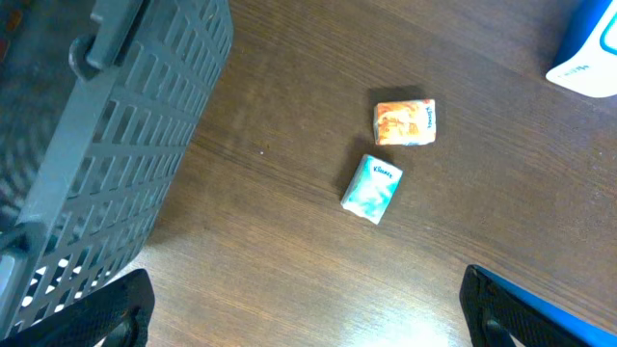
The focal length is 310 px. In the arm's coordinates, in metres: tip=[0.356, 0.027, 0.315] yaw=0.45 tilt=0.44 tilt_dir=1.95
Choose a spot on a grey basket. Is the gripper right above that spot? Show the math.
Grey basket: pixel (89, 174)
Going straight down, the gripper lands at: (301, 196)
Offset right in the picture ≈ -0.135 m
Offset up in the picture ≈ 0.032 m
Picture right, in the arm's axes = (cos(yaw), sin(yaw)) = (cos(0.45), sin(0.45)) = (0.900, 0.435)
Picture up, in the arm's axes = (-sin(yaw), cos(yaw)) = (-0.435, 0.900)
Move = offset right × picture right + offset up × picture up = -0.135 × (0.900, 0.435) + 0.032 × (-0.435, 0.900) = (-0.135, -0.030) m
New position = tip + move = (0.356, 0.027) + (-0.135, -0.030) = (0.221, -0.003) m
Length of the move = √((-0.135)² + (-0.030)²) = 0.138 m
Lined up (within 0.02 m)? 0.138 ≥ 0.02, so no
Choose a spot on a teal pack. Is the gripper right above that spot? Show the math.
Teal pack: pixel (373, 186)
Going straight down, the gripper lands at: (301, 196)
Offset right in the picture ≈ 0.090 m
Offset up in the picture ≈ 0.016 m
Picture right, in the arm's axes = (cos(yaw), sin(yaw)) = (cos(0.45), sin(0.45)) = (0.900, 0.435)
Picture up, in the arm's axes = (-sin(yaw), cos(yaw)) = (-0.435, 0.900)
Move = offset right × picture right + offset up × picture up = 0.090 × (0.900, 0.435) + 0.016 × (-0.435, 0.900) = (0.074, 0.054) m
New position = tip + move = (0.356, 0.027) + (0.074, 0.054) = (0.430, 0.081) m
Length of the move = √(0.074² + 0.054²) = 0.092 m
Lined up (within 0.02 m)? 0.092 ≥ 0.02, so no
